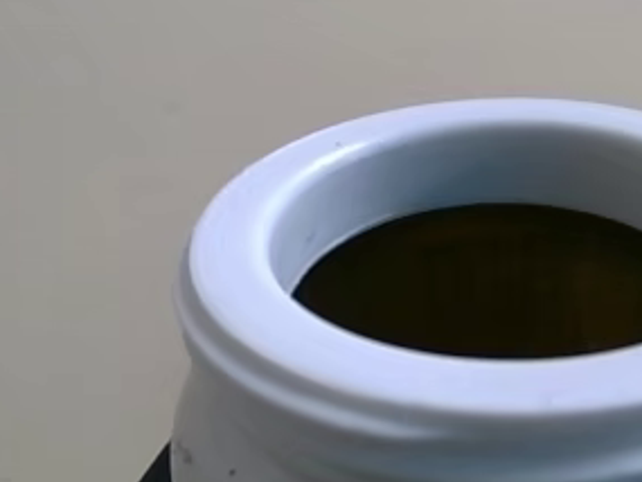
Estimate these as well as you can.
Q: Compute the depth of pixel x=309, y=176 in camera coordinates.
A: Maybe 9 centimetres.
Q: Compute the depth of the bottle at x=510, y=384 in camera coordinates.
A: Maybe 6 centimetres.
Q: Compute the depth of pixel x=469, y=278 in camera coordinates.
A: Maybe 10 centimetres.
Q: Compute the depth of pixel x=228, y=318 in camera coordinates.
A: Maybe 7 centimetres.
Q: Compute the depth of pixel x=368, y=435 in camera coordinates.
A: Maybe 6 centimetres.
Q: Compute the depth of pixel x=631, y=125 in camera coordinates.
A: Maybe 9 centimetres.
